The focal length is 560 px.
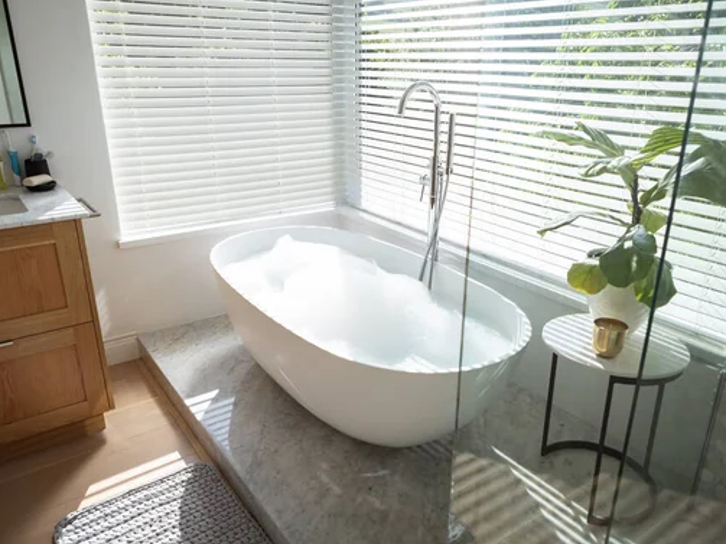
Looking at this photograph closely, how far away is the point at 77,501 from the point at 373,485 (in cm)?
107

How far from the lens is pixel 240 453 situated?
213 cm

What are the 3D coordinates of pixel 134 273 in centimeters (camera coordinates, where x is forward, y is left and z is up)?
(302, 120, -1)

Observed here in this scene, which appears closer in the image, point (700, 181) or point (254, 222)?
point (700, 181)

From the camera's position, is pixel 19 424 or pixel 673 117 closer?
pixel 673 117

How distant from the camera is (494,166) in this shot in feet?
7.13

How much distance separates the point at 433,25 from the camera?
2734 mm

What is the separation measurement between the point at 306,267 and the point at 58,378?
1.19 metres

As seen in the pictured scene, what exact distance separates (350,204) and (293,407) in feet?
5.26

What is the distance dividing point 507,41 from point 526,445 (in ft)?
4.95

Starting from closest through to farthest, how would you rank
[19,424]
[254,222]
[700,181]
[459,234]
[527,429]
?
1. [700,181]
2. [527,429]
3. [19,424]
4. [459,234]
5. [254,222]

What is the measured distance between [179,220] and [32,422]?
1.28 meters

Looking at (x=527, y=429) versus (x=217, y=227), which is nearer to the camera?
(x=527, y=429)

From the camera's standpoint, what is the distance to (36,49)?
2476 millimetres

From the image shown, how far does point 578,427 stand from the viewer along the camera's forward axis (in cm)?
176

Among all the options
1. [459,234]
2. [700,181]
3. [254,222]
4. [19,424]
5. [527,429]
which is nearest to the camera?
[700,181]

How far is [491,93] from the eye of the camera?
2.15 m

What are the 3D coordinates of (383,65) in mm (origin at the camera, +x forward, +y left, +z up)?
(3130, -113, 1142)

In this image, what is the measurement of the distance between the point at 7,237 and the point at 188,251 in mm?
1176

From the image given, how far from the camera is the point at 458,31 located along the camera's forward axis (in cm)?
260

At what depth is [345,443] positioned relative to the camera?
86.2 inches

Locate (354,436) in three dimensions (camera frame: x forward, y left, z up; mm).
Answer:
(2125, 32, -621)

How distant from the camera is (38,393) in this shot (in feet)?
7.27
